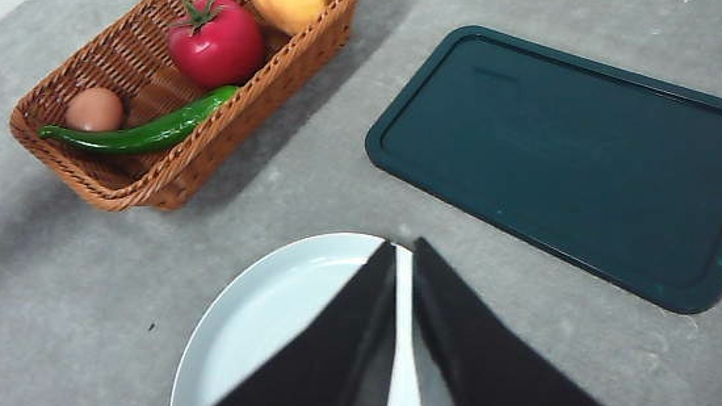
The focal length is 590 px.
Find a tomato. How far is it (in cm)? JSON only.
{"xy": [217, 46], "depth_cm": 48.5}
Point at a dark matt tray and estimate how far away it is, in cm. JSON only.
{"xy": [629, 174], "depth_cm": 40.5}
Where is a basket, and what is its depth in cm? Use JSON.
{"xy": [126, 59], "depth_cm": 55.0}
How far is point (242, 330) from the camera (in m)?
0.390
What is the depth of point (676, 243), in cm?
36.8
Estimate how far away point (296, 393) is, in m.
0.070
